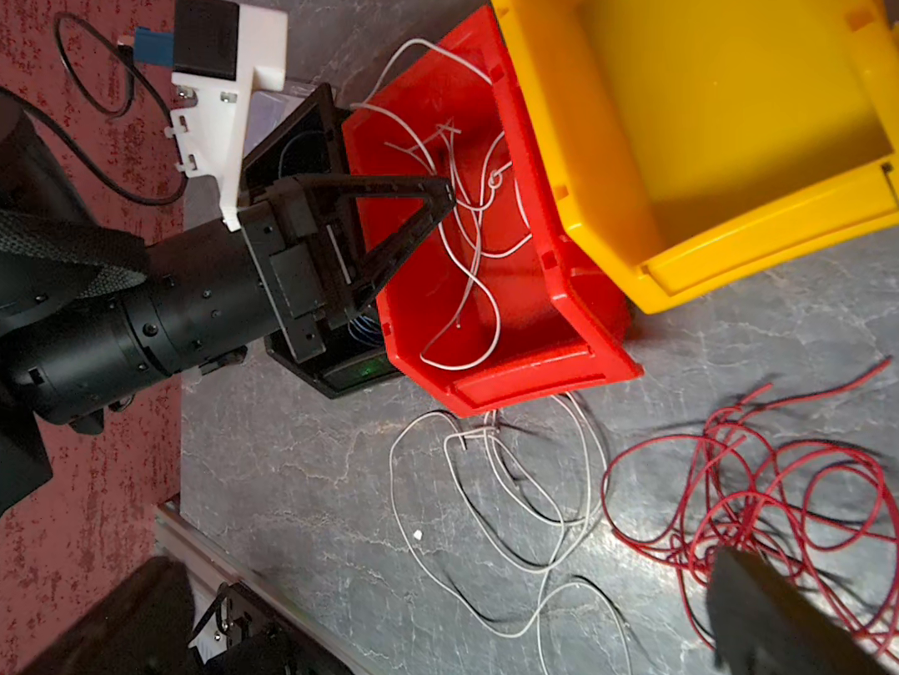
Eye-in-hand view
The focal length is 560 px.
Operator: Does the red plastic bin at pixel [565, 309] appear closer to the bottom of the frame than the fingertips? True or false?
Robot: False.
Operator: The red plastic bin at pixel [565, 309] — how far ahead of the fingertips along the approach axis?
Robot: 156 mm.
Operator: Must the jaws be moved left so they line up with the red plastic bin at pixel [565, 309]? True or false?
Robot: False.
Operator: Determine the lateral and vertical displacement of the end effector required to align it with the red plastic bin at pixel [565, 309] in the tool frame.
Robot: 54 mm right and 40 mm down.
